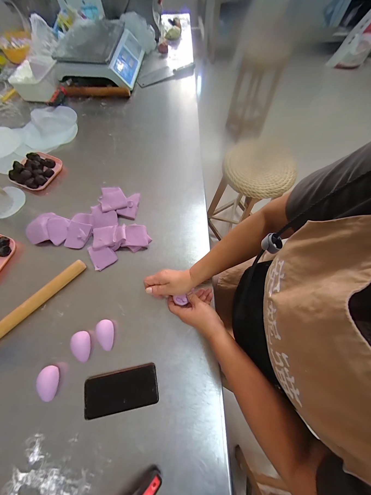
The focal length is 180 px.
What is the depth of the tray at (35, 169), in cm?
61.0
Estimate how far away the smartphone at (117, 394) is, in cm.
39.1
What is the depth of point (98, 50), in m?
0.764
